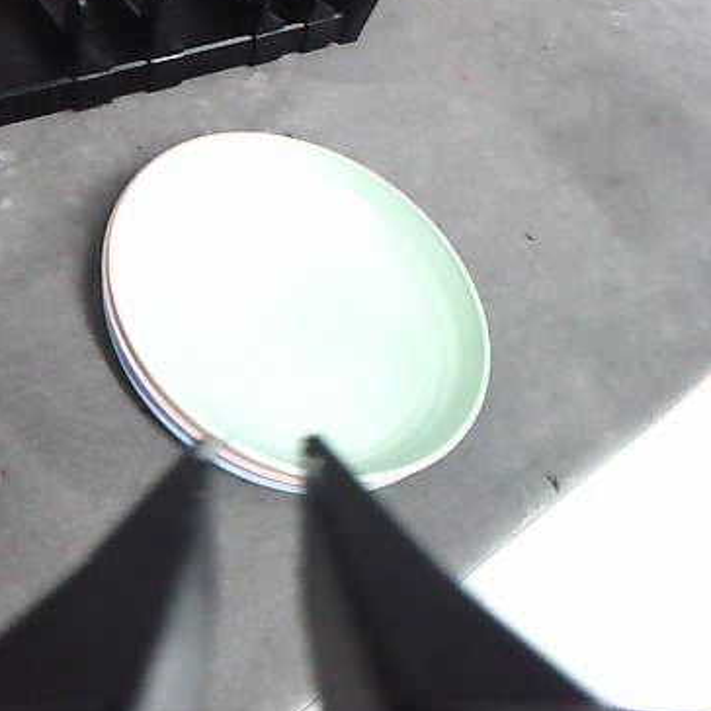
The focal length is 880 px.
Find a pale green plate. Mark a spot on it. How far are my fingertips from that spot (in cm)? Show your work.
Where the fingertips would meet: at (266, 465), depth ≈ 12.3 cm
Pale green plate: at (290, 301), depth ≈ 47.3 cm
Ahead = object depth - fingertip depth = 47.3 - 12.3 = 35.0 cm
Right of the fingertips ≈ 1.5 cm
Down from the fingertips ≈ -0.3 cm
Straight-line distance = sqrt(ahead^2 + right^2 + down^2) = sqrt(35.0^2 + 1.5^2 + (-0.3)^2) = 35.0 cm
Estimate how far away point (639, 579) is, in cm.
45.8
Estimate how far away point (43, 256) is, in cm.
44.7
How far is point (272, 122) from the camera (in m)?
0.55
